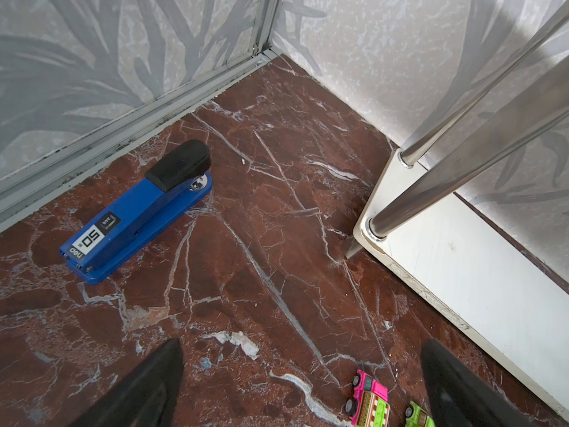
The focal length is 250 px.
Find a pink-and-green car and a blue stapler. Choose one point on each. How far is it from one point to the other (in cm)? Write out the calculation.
Pink-and-green car: at (367, 408), depth ~ 23.2 cm
Blue stapler: at (177, 182), depth ~ 23.4 cm
Offset in the image plane ~ 26.8 cm
Depth offset = 23.4 - 23.2 = 0.2 cm
Distance = sqrt(offset in the image plane**2 + depth offset**2) = sqrt(26.8**2 + 0.2**2) = 26.8 cm
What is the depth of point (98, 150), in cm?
28.9
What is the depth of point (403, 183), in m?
0.366
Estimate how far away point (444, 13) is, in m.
0.411
